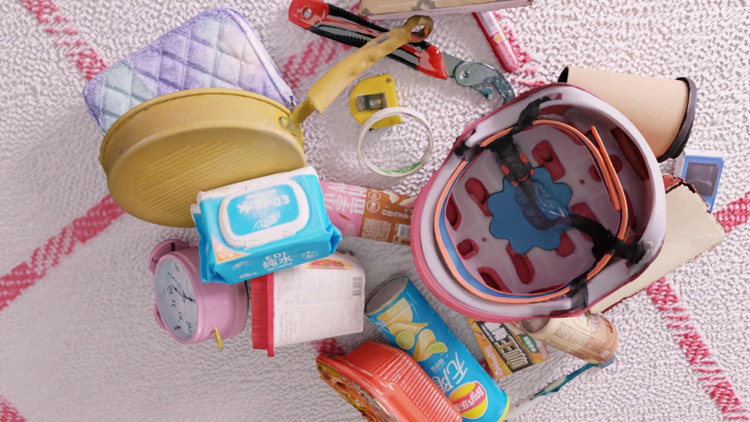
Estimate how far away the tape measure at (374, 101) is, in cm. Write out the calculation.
Endpoints: (368, 77), (379, 128)
True size: about 5.8 cm
Apparent size = sqrt((379 - 368)^2 + (128 - 77)^2) = 52 px
Focal length: about 540 px
Depth = focal length * true size / apparent size = 540 * 5.8 / 52 = 60.2 cm
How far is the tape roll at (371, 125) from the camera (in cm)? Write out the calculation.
Endpoints: (357, 142), (433, 142)
True size: about 8.6 cm
Apparent size = 433 - 357 = 76 px
Depth = focal length * true size / apparent size = 540 * 8.6 / 76 = 61.1 cm
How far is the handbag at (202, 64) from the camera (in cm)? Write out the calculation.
Endpoints: (83, 95), (277, 68)
True size: about 21.1 cm
Apparent size = sqrt((277 - 83)^2 + (95 - 68)^2) = 196 px
Depth = focal length * true size / apparent size = 540 * 21.1 / 196 = 58.1 cm
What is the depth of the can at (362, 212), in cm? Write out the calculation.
Endpoints: (319, 183), (416, 199)
True size: about 11.2 cm
Apparent size = sqrt((416 - 319)^2 + (199 - 183)^2) = 98 px
Depth = focal length * true size / apparent size = 540 * 11.2 / 98 = 61.7 cm
